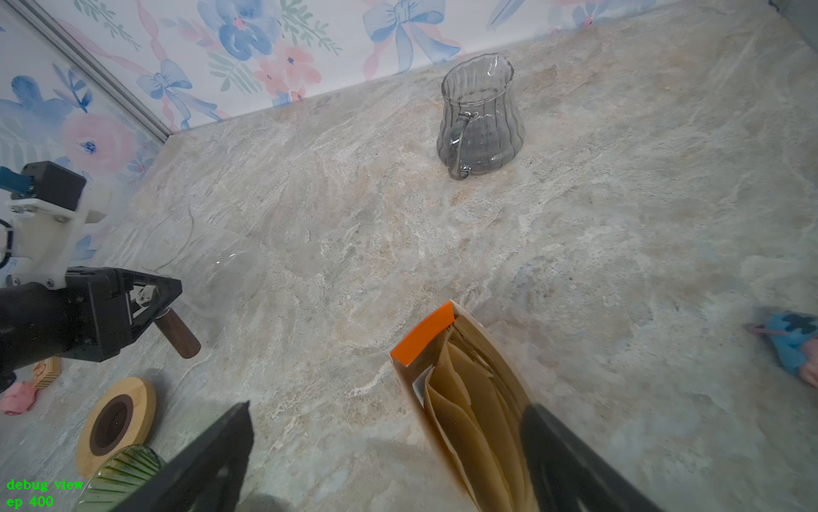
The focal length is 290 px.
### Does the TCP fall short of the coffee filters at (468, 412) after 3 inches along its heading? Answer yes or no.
No

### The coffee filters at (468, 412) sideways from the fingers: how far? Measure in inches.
Right 1.9 inches

